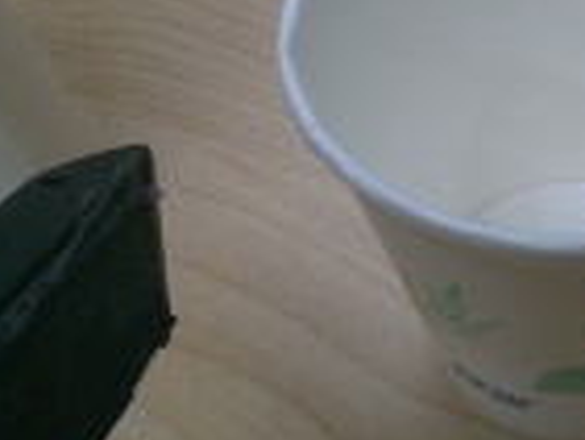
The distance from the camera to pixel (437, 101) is 14.9 cm.
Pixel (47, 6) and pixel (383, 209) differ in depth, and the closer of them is pixel (383, 209).
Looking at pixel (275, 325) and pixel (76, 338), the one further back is pixel (275, 325).
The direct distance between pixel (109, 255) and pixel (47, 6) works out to 18.6 cm.
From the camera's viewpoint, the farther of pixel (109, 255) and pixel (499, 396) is pixel (499, 396).
